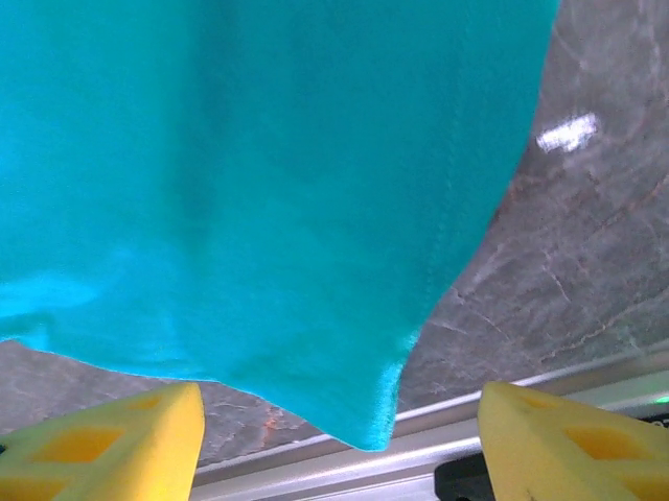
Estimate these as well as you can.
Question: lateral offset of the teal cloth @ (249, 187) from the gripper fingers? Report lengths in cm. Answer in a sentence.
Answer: The sideways correction needed to align the end effector with the teal cloth @ (249, 187) is 2.6 centimetres to the left.

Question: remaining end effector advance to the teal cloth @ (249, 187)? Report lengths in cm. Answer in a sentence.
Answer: Depth-wise, along the approach, the teal cloth @ (249, 187) lies in front of the fingers by 4.6 centimetres.

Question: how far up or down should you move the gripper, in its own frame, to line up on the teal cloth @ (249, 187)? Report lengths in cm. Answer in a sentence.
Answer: The up/down offset of the teal cloth @ (249, 187) from the tool axis, in the gripper's own frame, is 3.6 centimetres up.

